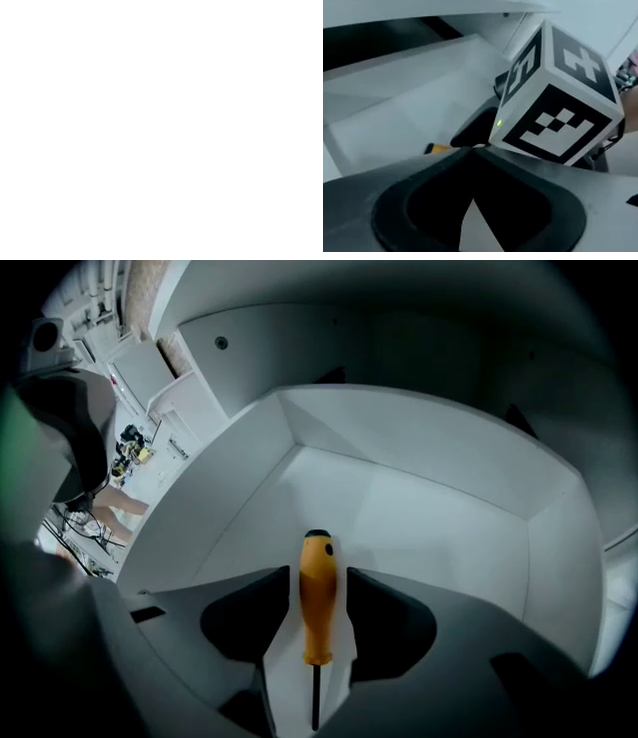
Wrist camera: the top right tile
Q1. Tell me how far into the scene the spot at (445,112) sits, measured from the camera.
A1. About 27.9 cm.

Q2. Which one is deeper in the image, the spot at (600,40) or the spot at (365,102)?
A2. The spot at (600,40).

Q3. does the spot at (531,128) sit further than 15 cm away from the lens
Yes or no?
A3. No.

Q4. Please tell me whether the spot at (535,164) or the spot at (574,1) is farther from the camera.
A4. The spot at (574,1).

